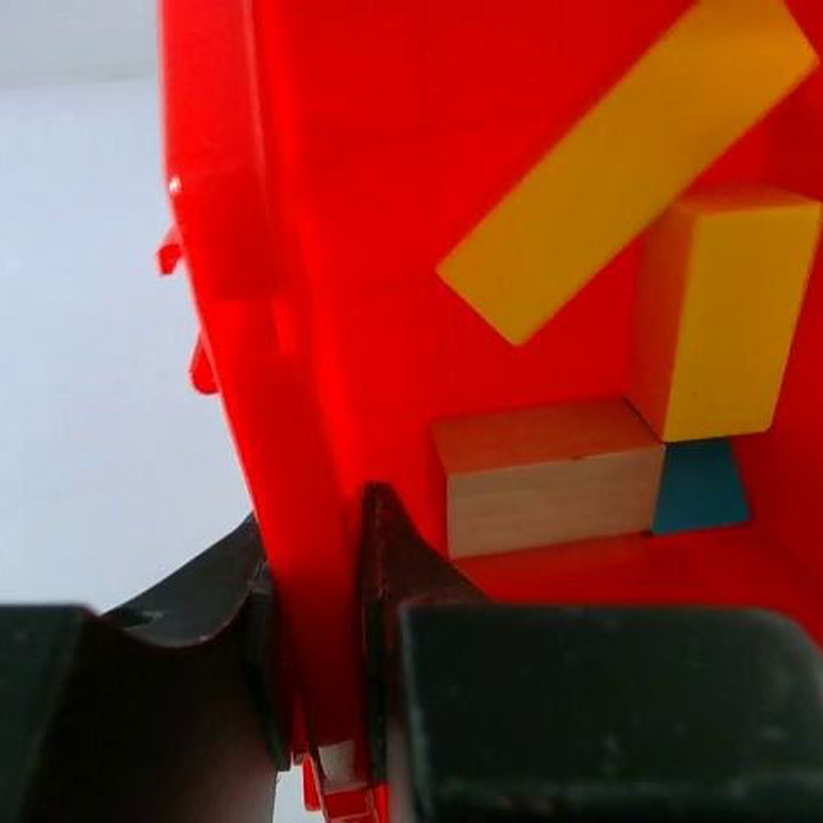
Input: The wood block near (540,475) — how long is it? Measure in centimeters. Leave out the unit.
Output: 6.2
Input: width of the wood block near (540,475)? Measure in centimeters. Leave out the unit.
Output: 4.0
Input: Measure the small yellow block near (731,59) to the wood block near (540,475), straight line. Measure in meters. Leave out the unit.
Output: 0.109
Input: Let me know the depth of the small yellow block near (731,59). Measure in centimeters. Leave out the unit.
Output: 15.3
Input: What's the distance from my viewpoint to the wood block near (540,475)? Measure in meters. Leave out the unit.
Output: 0.185
